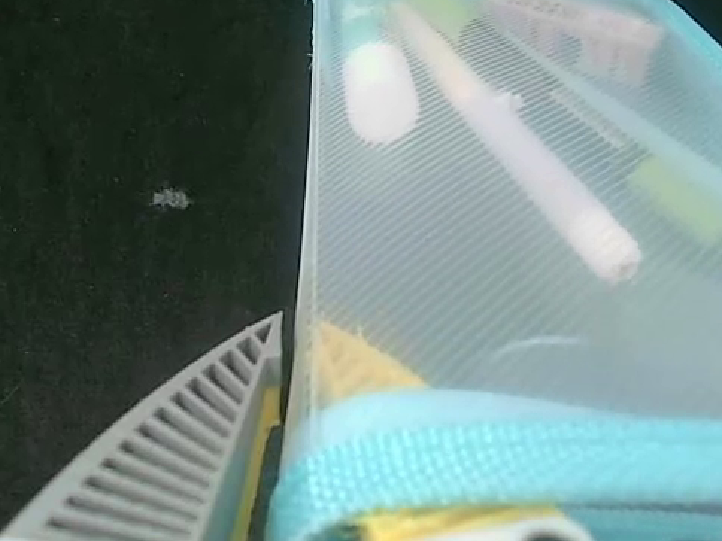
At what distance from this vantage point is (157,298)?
26.2cm

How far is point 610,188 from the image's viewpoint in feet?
0.703

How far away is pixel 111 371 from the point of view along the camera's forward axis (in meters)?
0.265

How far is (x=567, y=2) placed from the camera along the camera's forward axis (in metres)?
0.230

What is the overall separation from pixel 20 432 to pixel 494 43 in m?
0.229

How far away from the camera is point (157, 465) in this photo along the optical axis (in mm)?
95

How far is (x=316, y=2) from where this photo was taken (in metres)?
0.246

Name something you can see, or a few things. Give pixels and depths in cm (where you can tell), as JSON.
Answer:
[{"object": "long white pen", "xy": [518, 166], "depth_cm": 21.5}, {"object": "pale pink block", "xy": [569, 21], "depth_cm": 23.0}, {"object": "green band", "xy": [676, 194]}]

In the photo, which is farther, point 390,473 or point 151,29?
point 151,29

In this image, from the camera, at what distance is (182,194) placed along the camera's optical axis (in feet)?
0.843

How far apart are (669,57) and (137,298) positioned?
210 millimetres

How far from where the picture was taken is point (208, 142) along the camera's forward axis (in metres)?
0.255

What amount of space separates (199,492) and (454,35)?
183 mm

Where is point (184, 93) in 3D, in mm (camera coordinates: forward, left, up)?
(252, 66, 67)

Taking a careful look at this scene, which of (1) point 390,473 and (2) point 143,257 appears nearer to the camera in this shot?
(1) point 390,473

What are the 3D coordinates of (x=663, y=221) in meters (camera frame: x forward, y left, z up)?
(0.211, -0.093, 0.015)

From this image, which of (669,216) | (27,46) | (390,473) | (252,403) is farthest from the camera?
(27,46)

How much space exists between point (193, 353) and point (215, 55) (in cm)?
11.4
